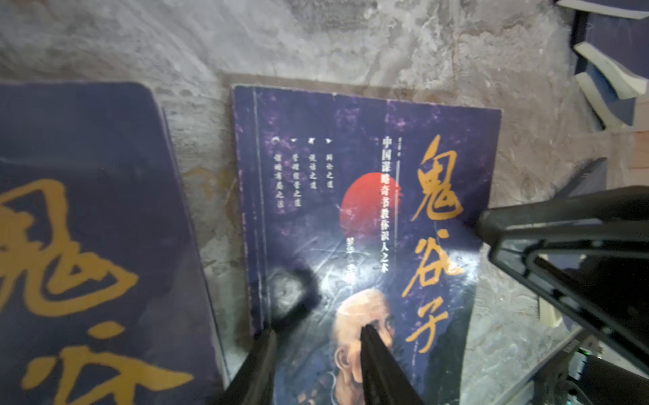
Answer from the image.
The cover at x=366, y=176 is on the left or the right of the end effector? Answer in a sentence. Compared with the jaws, the cover at x=366, y=176 is off to the right.
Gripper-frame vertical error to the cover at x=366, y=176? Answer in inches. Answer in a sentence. The gripper's vertical error to the cover at x=366, y=176, expressed in its own frame, is 2.0 inches up.
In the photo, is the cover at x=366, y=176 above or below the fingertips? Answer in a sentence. In the photo, the cover at x=366, y=176 is above the fingertips.
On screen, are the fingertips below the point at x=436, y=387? No.
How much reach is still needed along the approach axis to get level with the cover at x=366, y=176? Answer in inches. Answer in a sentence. Along the gripper's pointing direction, the cover at x=366, y=176 lies ahead of the fingertips by 1.7 inches.
